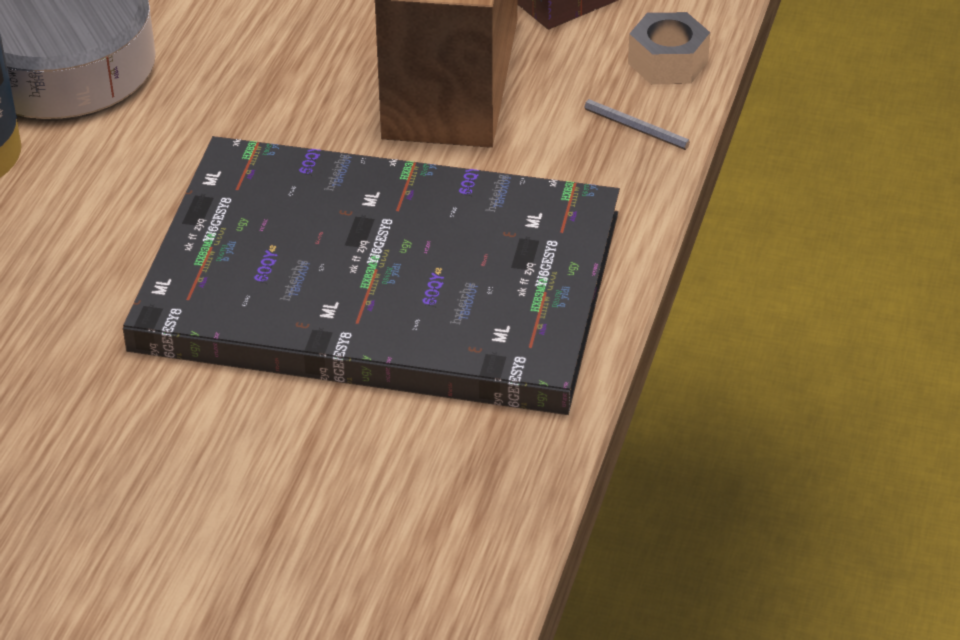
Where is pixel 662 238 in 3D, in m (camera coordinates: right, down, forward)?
(0.077, -0.034, 0.915)

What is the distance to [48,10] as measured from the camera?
3.206 feet

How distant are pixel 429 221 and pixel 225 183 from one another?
0.090 metres

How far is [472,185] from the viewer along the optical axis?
0.920 meters

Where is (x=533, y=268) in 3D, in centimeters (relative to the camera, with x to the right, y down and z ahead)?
(2.2, -2.1, 88.2)

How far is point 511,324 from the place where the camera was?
2.815 feet

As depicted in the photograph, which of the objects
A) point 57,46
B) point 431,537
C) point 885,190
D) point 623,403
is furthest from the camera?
point 885,190

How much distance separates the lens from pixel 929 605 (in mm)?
1814

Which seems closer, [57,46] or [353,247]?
[353,247]

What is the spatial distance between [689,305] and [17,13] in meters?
1.184

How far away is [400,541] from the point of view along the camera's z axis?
795 mm

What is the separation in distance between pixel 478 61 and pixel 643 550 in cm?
99.0

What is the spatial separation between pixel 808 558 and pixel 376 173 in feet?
3.330

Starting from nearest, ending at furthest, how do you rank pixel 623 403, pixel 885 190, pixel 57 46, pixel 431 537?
pixel 431 537
pixel 623 403
pixel 57 46
pixel 885 190

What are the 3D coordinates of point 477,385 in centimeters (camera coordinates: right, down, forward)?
(-0.1, 2.5, 84.0)

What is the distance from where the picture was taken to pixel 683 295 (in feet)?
6.861

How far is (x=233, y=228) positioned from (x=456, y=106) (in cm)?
11.6

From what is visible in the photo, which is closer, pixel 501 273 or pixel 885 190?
pixel 501 273

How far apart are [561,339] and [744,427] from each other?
1.134 meters

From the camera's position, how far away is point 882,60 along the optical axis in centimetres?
236.2

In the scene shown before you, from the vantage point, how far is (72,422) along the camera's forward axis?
83.9 centimetres

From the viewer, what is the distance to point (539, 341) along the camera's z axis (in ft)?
2.791
